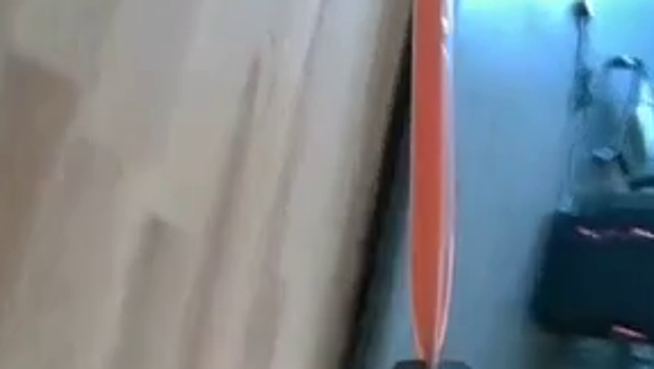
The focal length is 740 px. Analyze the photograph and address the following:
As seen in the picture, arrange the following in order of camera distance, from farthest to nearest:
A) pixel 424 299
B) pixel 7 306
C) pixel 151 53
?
pixel 151 53 > pixel 7 306 > pixel 424 299

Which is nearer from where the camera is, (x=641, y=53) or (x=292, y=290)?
(x=292, y=290)

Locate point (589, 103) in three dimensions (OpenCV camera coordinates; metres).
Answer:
(1.268, -0.386, 3.541)

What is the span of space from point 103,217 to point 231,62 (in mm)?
123

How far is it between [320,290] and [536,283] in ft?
9.072

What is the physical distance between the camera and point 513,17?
286.7 cm

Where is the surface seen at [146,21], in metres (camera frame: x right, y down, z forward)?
(-0.090, -0.081, 0.387)

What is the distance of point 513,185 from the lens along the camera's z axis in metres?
2.886

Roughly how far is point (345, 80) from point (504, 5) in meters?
2.460

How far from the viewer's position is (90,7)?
36.1 cm

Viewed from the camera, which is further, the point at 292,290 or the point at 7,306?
the point at 292,290

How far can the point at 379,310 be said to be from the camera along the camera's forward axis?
1.710ft

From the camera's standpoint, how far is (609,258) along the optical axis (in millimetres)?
3104

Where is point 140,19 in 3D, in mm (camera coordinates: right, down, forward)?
(-92, -81, 384)

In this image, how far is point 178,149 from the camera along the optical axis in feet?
1.315

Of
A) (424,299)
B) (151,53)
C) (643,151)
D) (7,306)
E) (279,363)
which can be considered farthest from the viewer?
(643,151)

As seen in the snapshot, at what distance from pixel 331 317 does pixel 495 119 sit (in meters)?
2.359

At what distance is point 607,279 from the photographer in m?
3.075

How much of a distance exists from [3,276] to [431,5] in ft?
0.883

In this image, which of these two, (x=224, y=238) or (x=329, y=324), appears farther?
(x=329, y=324)

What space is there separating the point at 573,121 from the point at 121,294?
3.286 meters

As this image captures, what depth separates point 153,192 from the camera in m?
0.388

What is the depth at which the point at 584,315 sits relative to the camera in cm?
305.2
